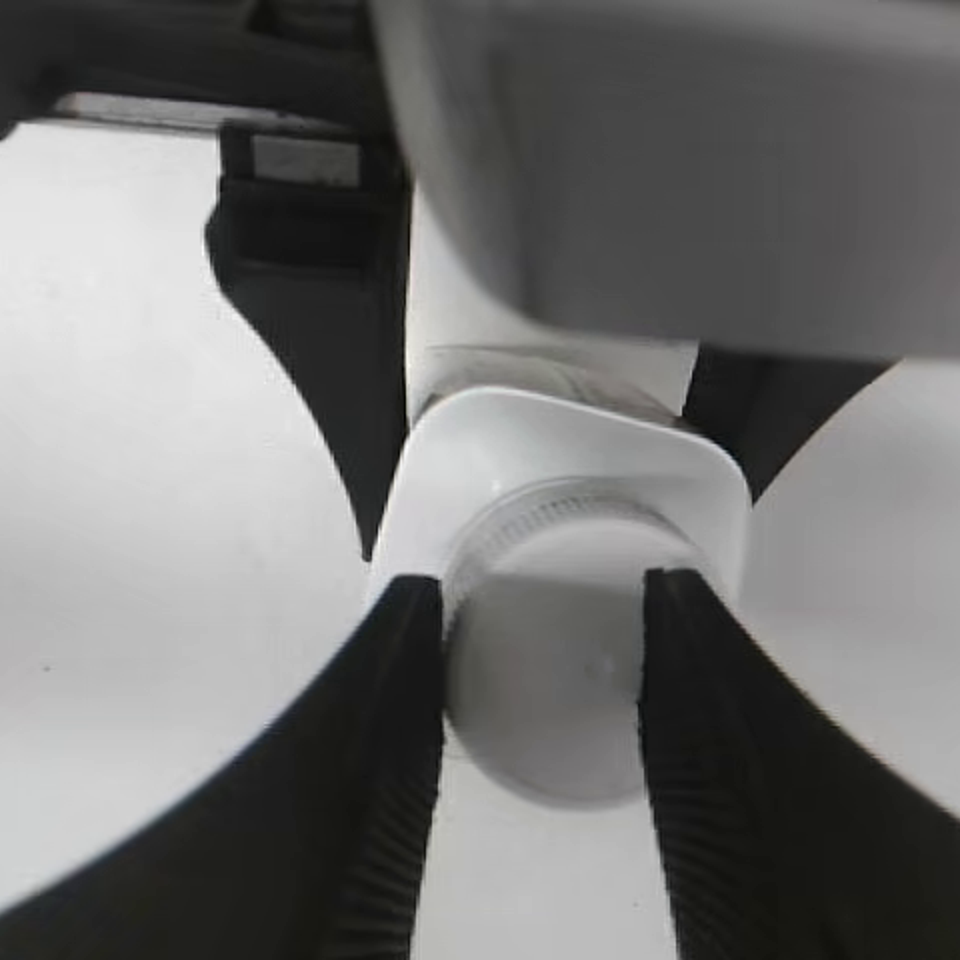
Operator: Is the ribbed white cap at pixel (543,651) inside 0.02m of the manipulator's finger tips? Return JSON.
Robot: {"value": true}
